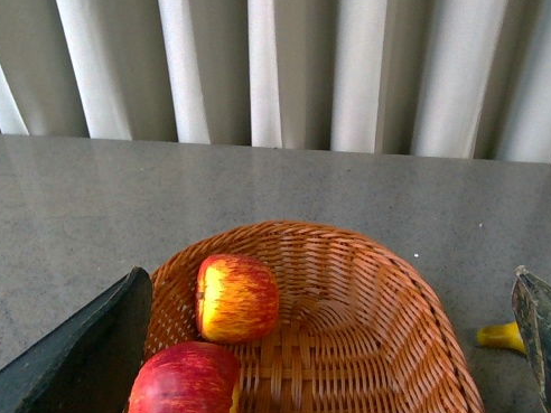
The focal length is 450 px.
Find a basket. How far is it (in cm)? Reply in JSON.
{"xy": [361, 369], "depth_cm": 33.1}
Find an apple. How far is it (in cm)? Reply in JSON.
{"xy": [236, 288], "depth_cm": 31.7}
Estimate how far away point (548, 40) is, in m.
0.581
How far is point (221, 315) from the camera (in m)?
0.310
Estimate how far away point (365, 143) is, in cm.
67.5
